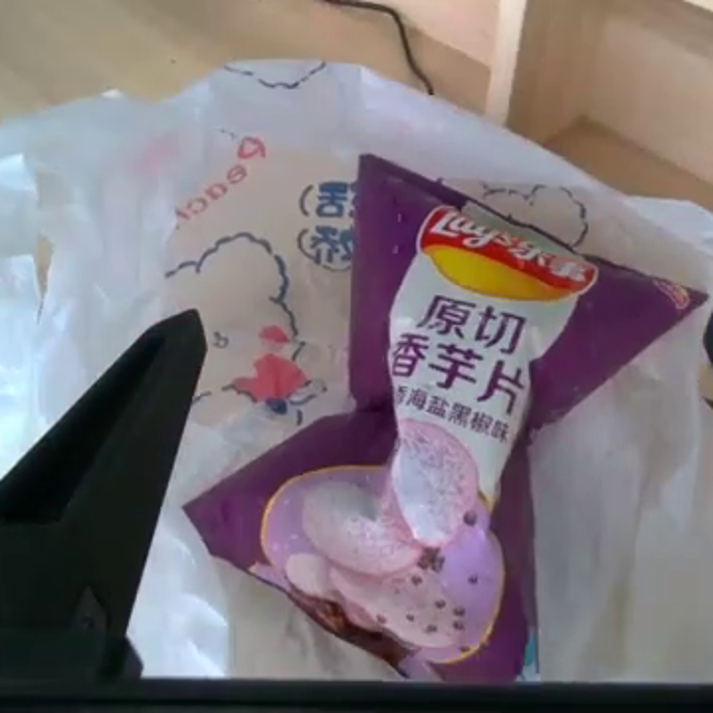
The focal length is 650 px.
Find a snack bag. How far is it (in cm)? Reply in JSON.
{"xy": [377, 515], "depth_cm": 21.5}
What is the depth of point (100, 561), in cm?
7.9
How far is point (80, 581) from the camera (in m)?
0.074
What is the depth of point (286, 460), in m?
0.250
